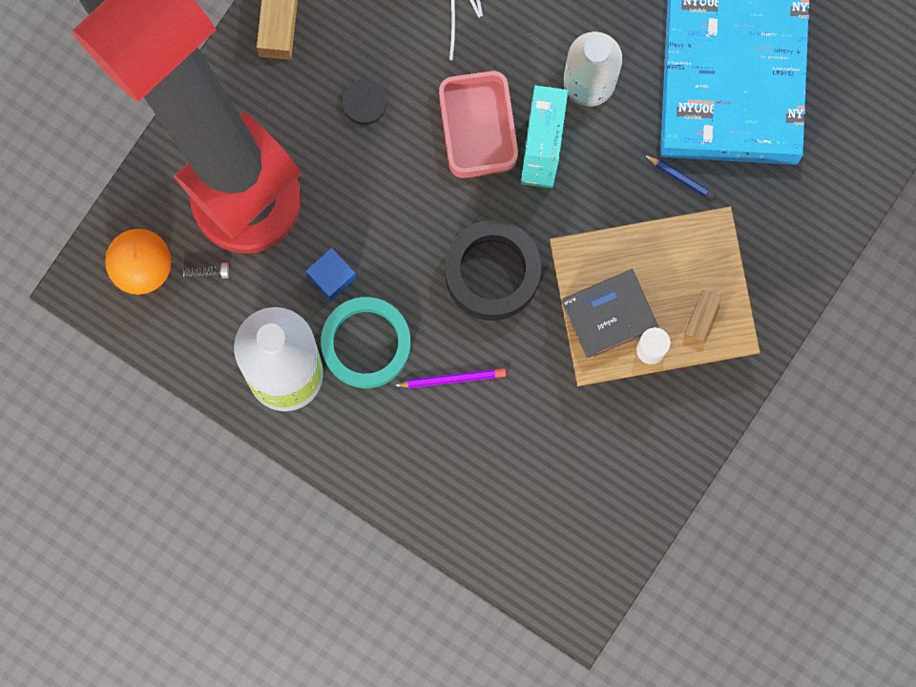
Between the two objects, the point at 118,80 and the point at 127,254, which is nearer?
the point at 118,80

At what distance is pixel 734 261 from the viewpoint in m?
3.35

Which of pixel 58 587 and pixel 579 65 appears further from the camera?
pixel 58 587

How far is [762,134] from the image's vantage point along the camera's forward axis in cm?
337.5

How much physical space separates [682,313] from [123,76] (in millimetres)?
799

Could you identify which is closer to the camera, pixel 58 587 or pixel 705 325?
pixel 705 325

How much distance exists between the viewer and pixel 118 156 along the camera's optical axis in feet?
13.85

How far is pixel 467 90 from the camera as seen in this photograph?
11.268 ft

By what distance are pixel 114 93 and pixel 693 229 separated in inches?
46.88

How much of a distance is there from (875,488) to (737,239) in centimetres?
91.7

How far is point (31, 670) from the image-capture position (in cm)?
412.1

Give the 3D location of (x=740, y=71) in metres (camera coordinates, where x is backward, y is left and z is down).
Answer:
(-3.385, -0.329, -0.317)

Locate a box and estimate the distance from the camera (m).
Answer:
(544, 136), 3.249 m

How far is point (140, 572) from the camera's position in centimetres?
414.1

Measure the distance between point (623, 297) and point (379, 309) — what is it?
28.7cm

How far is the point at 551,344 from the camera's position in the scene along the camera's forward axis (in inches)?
133.79

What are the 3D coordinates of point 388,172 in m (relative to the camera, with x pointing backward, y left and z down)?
(-3.424, 0.081, -0.201)

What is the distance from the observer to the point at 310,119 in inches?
135.09
